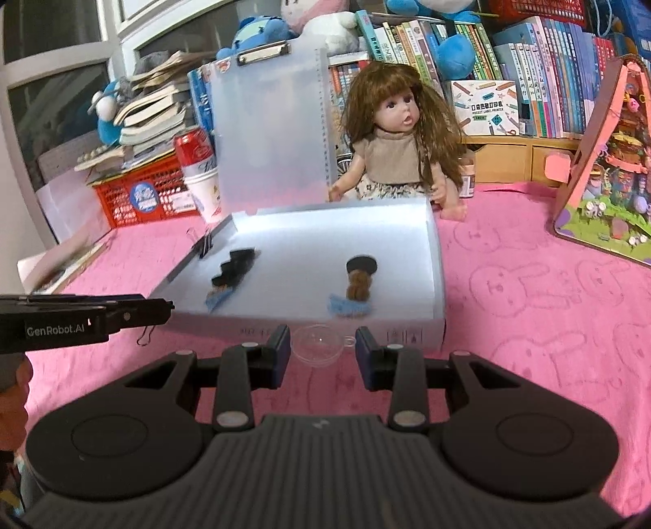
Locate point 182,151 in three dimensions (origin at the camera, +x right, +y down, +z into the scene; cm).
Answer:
(-24.1, -18.7, 46.1)

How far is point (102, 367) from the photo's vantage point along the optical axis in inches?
10.03

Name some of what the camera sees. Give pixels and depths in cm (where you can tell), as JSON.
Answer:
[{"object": "doll", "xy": [400, 145], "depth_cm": 39.8}, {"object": "white tray", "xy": [298, 281], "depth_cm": 32.5}, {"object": "pink toy house", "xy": [610, 163]}, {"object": "small clear cup", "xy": [317, 350]}]

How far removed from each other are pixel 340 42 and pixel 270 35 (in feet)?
0.448

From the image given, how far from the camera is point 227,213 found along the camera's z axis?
521 millimetres

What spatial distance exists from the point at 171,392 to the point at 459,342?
0.717ft

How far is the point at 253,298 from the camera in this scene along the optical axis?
1.036 feet

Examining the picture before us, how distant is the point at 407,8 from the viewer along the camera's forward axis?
0.370m

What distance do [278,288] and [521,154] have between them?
17.40 inches

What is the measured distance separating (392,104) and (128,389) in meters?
0.411

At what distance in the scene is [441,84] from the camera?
0.429 m

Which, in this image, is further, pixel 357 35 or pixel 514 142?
pixel 357 35

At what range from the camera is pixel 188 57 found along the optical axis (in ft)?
1.435

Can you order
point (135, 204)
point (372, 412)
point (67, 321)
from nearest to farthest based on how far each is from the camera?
1. point (67, 321)
2. point (372, 412)
3. point (135, 204)

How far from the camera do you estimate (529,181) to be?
0.418 metres

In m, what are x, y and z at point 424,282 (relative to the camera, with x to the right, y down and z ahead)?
(0.100, 0.022, 0.286)

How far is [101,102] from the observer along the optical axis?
50.3cm

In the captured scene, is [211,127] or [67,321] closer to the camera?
[67,321]
